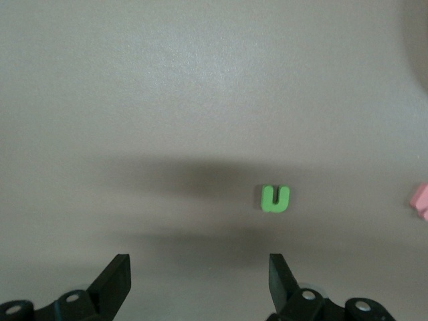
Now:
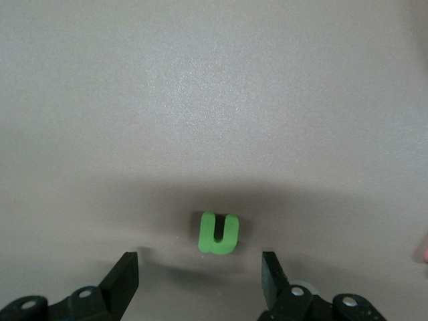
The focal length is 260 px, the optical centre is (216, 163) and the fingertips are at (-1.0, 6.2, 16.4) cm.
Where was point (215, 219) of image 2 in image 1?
[272, 188]
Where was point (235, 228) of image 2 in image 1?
[286, 194]
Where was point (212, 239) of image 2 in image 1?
[271, 203]
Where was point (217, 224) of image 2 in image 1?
[274, 192]
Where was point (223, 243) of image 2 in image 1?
[278, 204]
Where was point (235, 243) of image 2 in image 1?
[287, 204]
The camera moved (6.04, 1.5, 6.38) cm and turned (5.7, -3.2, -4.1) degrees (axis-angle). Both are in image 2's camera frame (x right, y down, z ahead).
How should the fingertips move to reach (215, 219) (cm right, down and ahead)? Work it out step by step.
In image 1: (272, 188)
Lens distortion: small
Without the rotation = (272, 188) rotated by (-5.7, 3.2, 4.1) degrees = (285, 220)
Shift in x = 285 - 215 = 70 px
Pixels from centre = 285 - 216 = 69 px
Depth = (focal length * move right - pixels from centre * move ahead) / shift = (260 * 6.04 - 69 * 6.38) / 70 = (1570.4 - 440.22) / 70 = 1130.18 / 70 = 16.1 cm
Right of the camera = (x - centre x) * depth / focal length = (215 - 216) * 16.1 / 260 = -0.1 cm
Down from the camera = (y - centre y) * depth / focal length = (219 - 163) * 16.1 / 260 = 3.5 cm
Offset = (right, down, depth) - fingertips = (-0.1, 3.5, 16.1) - (-1.0, 6.2, 16.4) = (0.9, -2.7, -0.3) cm
Between the fingers? no
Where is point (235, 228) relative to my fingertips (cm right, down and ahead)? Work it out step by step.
In image 1: (286, 194)
Lens distortion: small
Without the rotation = (286, 194) rotated by (-5.7, 3.2, 4.1) degrees = (300, 227)
Shift in x = 300 - 235 = 65 px
Pixels from centre = 300 - 216 = 84 px
Depth = (focal length * move right - pixels from centre * move ahead) / shift = (260 * 6.04 - 84 * 6.38) / 65 = (1570.4 - 535.92) / 65 = 1034.48 / 65 = 15.9 cm
Right of the camera = (x - centre x) * depth / focal length = (235 - 216) * 15.9 / 260 = 1.2 cm
Down from the camera = (y - centre y) * depth / focal length = (228 - 163) * 15.9 / 260 = 4.0 cm
Offset = (right, down, depth) - fingertips = (1.2, 4.0, 15.9) - (-1.0, 6.2, 16.4) = (2.2, -2.2, -0.5) cm
Between the fingers? no
